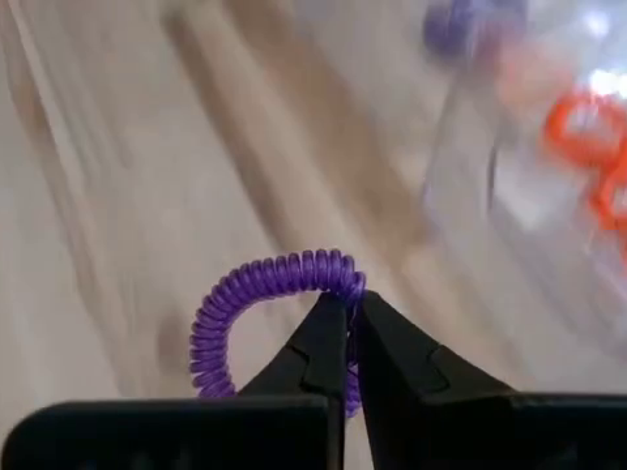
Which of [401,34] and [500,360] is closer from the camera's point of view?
[500,360]

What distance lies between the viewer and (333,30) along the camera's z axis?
29.6 cm

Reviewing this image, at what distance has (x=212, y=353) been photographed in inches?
4.67

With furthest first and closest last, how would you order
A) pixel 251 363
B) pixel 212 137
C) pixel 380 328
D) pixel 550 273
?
pixel 212 137 > pixel 550 273 > pixel 251 363 > pixel 380 328

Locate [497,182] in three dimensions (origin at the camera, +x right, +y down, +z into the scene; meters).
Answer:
(0.110, -0.032, 0.255)

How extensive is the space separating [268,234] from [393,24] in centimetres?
18.2

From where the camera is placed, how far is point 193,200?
242 millimetres

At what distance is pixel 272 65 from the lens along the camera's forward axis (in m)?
0.282

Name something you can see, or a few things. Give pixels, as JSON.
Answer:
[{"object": "purple spring keychain", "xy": [267, 303]}]

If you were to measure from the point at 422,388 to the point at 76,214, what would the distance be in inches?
9.10

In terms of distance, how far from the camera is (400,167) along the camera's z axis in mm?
256

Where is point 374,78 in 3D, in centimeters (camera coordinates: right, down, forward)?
(4.0, -10.3, 28.1)

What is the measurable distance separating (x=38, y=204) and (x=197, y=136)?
0.097 meters

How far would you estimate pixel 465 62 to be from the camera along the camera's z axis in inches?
11.40

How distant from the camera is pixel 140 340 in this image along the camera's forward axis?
8.31 inches

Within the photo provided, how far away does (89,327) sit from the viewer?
0.697 ft

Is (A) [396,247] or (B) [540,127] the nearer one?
(A) [396,247]

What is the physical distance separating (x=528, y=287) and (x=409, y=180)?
88mm
